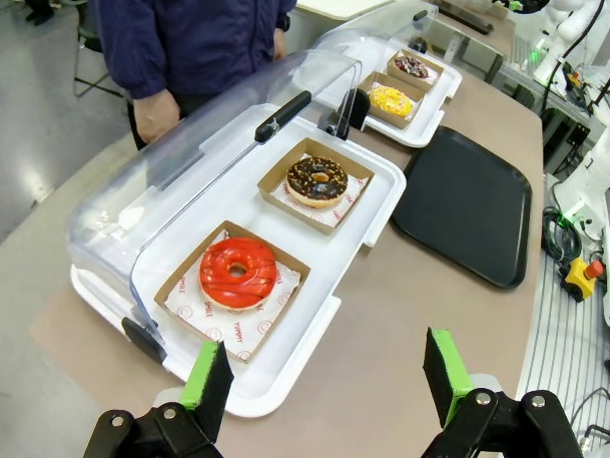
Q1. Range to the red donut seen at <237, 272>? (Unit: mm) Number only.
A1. 431

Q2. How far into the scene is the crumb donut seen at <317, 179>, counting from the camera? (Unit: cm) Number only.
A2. 53.9

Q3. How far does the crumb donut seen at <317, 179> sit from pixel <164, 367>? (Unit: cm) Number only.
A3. 33.6

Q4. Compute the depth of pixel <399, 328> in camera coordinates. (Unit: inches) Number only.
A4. 17.6

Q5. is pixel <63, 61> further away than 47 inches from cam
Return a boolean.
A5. true

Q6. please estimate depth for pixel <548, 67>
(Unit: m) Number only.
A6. 1.320

